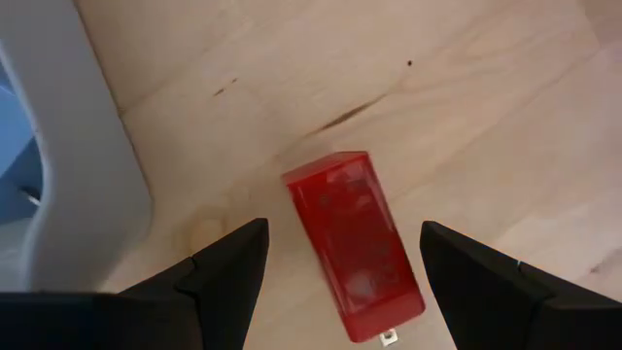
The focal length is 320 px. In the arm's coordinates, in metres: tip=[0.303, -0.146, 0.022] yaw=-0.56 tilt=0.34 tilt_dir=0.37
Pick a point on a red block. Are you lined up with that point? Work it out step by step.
Red block: pixel (352, 241)
Going straight down, the gripper lands at: (342, 232)
Offset right in the picture ≈ -0.002 m
Offset up in the picture ≈ 0.002 m
Picture right, in the arm's axes = (cos(yaw), sin(yaw)) = (cos(-0.56), sin(-0.56)) = (0.847, -0.531)
Picture up, in the arm's axes = (-sin(yaw), cos(yaw)) = (0.531, 0.847)
Move = offset right × picture right + offset up × picture up = -0.002 × (0.847, -0.531) + 0.002 × (0.531, 0.847) = (-0.001, 0.003) m
Target = tip + move = (0.303, -0.146) + (-0.001, 0.003) = (0.302, -0.143) m
Length of the move = √((-0.001)² + 0.003²) = 0.003 m
Lined up (within 0.02 m)? 0.003 < 0.02, so yes
